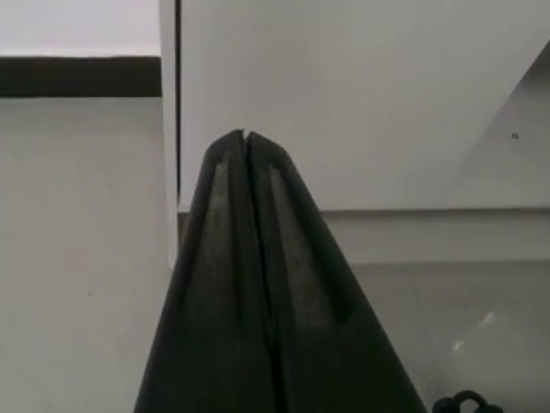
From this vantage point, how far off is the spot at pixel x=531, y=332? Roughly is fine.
Around 614 millimeters.
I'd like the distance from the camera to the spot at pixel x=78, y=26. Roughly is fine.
Maybe 584 millimeters.
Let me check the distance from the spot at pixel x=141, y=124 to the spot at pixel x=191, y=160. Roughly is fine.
About 272 millimeters, straight-line.
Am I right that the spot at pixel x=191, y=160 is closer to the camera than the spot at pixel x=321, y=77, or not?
No.
